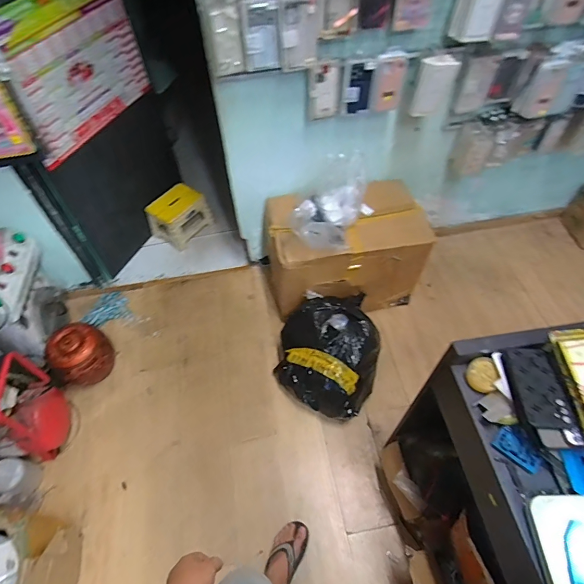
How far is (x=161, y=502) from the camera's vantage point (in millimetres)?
1342

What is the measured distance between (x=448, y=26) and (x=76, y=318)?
78.10 inches

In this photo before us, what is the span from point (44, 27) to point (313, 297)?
52.97 inches

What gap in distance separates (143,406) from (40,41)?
1.380m

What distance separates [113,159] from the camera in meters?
1.761

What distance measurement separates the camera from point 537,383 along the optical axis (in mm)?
710

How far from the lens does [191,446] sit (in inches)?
57.41

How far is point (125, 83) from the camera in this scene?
1716mm

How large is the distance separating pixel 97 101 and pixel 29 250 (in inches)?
26.84

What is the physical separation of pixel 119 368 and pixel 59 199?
75.8 centimetres

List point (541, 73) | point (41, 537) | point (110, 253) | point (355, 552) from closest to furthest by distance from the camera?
point (41, 537) → point (355, 552) → point (541, 73) → point (110, 253)

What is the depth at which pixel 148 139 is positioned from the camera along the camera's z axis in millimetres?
1906

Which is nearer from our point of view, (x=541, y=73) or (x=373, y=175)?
(x=541, y=73)

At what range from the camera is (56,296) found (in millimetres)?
1722

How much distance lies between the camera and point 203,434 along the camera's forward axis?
1.491 metres

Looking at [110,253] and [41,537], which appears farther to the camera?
[110,253]

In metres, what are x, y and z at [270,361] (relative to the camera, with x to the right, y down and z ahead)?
(-0.095, 0.304, 1.640)

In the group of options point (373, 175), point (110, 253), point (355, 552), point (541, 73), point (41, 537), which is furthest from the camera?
point (110, 253)

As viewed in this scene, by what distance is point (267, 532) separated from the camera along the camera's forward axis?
1.288 m

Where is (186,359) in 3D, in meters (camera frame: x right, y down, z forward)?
(-0.472, 0.303, 1.687)

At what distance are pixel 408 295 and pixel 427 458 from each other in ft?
2.547

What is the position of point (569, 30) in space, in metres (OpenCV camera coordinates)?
(0.987, -0.926, 1.404)
